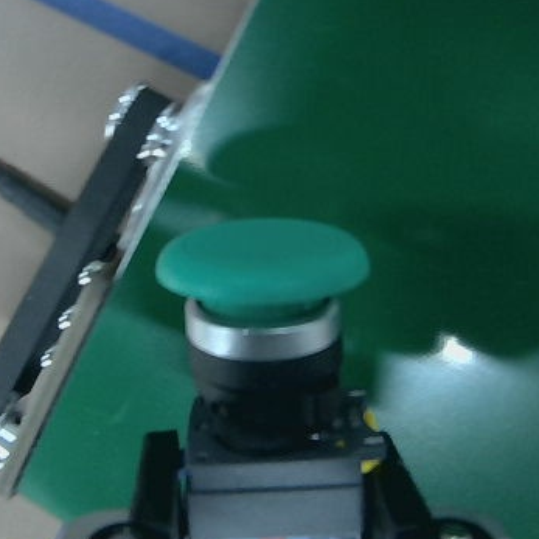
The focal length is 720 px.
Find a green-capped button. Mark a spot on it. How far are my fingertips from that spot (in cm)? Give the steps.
Where the fingertips would meet: at (265, 475), depth: about 16.0 cm
Green-capped button: at (252, 269), depth: about 13.6 cm
Ahead = object depth - fingertip depth = 13.6 - 16.0 = -2.4 cm
Right of the fingertips: about -0.4 cm
Down from the fingertips: about -4.8 cm
Distance = sqrt(ahead^2 + right^2 + down^2) = sqrt((-2.4)^2 + (-0.4)^2 + (-4.8)^2) = 5.4 cm
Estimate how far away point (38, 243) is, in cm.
27.0
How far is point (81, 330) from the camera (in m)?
0.193
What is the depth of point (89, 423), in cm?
20.0
